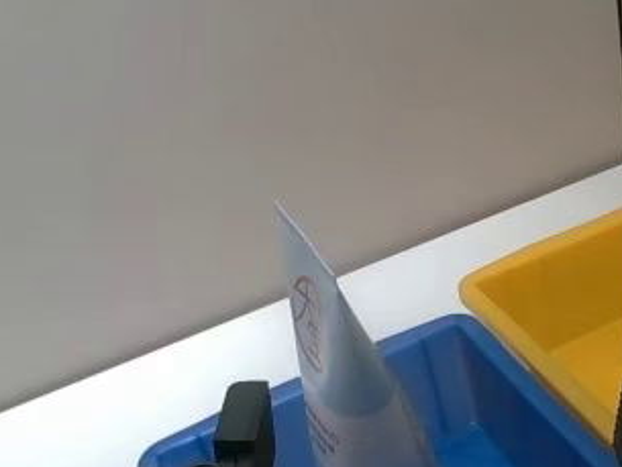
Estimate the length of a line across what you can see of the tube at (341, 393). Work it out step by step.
Actual span ≈ 3.2 cm
Edges: (306, 409), (390, 372)
Span in pixels = √((390 − 306)² + (409 − 372)²) = 92 px
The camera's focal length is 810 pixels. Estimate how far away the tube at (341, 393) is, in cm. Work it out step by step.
Distance = focal length × actual span ÷ span in pixels = 810 × 3.2 ÷ 92 = 28.2 cm
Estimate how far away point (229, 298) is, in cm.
54.8
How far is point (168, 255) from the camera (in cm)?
51.2
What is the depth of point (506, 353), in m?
0.35
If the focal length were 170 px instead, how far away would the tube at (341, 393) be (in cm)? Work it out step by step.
Distance = focal length × actual span ÷ span in pixels = 170 × 3.2 ÷ 92 = 5.9 cm
